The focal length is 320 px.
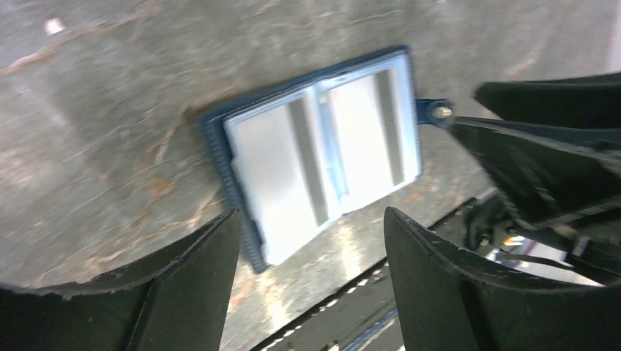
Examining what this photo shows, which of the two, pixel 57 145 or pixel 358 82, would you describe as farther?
pixel 358 82

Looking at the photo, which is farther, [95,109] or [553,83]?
[553,83]

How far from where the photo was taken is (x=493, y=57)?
297 mm

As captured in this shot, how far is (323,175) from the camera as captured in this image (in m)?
0.20

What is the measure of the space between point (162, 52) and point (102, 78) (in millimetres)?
28

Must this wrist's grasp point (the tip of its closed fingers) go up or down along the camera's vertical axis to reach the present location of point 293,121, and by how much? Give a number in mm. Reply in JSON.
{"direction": "up", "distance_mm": 50}

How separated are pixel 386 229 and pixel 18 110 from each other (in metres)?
0.16

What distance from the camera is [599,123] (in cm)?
18.4

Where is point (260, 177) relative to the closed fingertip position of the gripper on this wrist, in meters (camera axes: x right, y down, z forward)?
(-0.029, -0.018, 0.028)

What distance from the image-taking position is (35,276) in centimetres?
14.1

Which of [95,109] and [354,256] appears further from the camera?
[354,256]

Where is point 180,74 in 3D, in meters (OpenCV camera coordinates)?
(-0.066, -0.049, 0.153)

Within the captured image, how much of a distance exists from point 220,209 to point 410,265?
0.377 feet

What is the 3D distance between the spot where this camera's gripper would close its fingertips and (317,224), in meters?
0.06

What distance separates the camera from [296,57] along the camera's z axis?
0.607 feet

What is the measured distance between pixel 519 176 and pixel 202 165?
18.4 centimetres

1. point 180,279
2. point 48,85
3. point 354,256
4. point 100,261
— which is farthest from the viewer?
point 354,256

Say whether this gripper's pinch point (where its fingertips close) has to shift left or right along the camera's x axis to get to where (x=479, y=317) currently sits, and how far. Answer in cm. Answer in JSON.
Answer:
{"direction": "right", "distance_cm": 3.5}

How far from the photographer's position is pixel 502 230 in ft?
1.25

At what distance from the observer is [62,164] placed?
0.447 feet

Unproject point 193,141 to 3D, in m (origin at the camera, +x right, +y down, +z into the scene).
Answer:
(-0.063, -0.018, 0.165)

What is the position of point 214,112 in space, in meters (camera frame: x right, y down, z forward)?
(-0.051, -0.032, 0.159)

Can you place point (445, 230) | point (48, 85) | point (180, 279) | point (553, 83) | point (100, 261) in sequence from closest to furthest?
point (180, 279) < point (48, 85) < point (100, 261) < point (553, 83) < point (445, 230)

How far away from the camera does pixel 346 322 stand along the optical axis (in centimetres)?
27.3

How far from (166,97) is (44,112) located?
47 mm

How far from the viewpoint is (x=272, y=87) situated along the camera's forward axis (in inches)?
7.12

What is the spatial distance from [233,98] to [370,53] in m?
0.10
